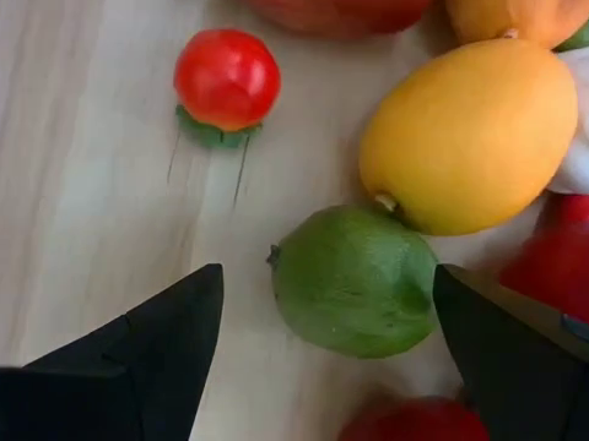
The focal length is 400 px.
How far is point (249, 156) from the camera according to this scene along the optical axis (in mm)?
142

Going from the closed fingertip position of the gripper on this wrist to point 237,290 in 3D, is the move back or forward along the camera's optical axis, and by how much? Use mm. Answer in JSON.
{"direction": "forward", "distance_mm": 28}

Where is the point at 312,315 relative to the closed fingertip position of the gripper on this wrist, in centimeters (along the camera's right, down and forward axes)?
(-0.8, 0.8, 0.0)

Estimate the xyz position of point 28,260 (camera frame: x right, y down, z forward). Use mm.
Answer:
(-80, 12, 121)

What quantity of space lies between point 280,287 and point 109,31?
10.2 cm

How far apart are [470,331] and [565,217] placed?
0.105 m

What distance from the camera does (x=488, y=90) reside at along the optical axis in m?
0.109

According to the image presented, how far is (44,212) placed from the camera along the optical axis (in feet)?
0.405

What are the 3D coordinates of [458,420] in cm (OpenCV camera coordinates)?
(4.9, 6.0, 11.7)

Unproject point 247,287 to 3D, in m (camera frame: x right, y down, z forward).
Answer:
(-0.016, 0.023, 0.138)

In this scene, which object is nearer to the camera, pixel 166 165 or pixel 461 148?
pixel 461 148

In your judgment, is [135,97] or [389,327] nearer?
[389,327]

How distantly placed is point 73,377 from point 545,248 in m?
0.136

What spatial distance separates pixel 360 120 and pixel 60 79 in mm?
104

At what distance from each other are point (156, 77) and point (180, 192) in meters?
0.040

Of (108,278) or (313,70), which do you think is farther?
(313,70)

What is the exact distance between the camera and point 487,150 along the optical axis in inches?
4.18

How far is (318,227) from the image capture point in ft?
0.375

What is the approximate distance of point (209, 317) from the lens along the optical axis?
0.091 metres

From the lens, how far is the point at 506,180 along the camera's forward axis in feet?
0.359

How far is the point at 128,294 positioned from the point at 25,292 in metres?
0.029

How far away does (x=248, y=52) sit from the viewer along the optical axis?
0.117m

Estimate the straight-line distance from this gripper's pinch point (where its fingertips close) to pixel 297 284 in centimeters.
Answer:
1.2

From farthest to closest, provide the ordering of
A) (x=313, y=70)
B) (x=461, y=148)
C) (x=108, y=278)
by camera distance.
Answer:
(x=313, y=70) > (x=108, y=278) > (x=461, y=148)

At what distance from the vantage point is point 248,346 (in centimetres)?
13.7

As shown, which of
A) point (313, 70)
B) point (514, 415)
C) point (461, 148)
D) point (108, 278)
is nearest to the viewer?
point (514, 415)

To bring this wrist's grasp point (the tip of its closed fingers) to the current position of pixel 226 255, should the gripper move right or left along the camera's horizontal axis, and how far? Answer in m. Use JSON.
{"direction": "left", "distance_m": 0.036}
